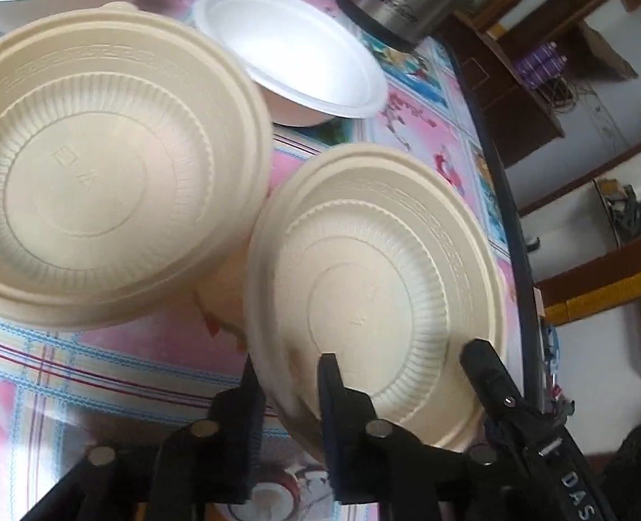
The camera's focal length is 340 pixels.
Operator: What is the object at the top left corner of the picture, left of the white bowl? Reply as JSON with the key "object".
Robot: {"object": "beige disposable plate"}
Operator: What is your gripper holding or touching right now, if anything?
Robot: It seems to be gripping a beige plate's rim
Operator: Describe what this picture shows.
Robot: Black gripper fingers reach toward beige disposable plates on a table with a colourful patterned tablecloth, with a white bowl nearby and wooden furniture in the background.
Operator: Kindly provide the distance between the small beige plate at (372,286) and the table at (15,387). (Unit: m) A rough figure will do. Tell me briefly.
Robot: Around 0.17 m, point to point.
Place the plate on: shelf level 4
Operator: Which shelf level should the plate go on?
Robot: Shelf level 4
